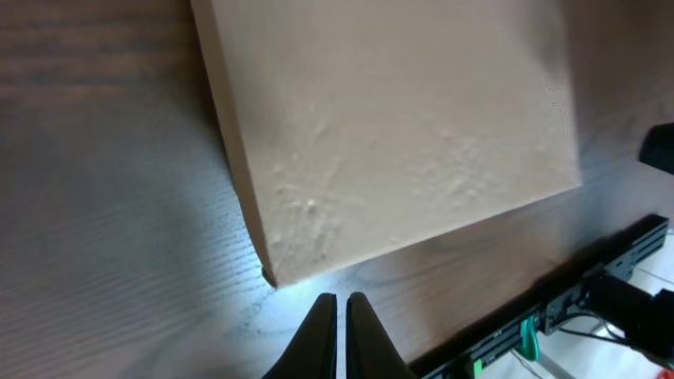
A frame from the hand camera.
Point [514, 230] farther than point [329, 219] by, in millimetres? Just about 244 mm.
quick check: point [539, 111] or point [408, 342] closer to cam? Pretty sure it's point [539, 111].
What's the distance to point [423, 275] from the camera position, in millimetres? Roughly 379 mm.
I'm wondering how far point [53, 237] is from point [329, 219]. Report lengths in millimetres. 186 mm or so.
Between point [423, 275] and point [57, 167], what's the distance, in millimetres? Roughly 335 mm.
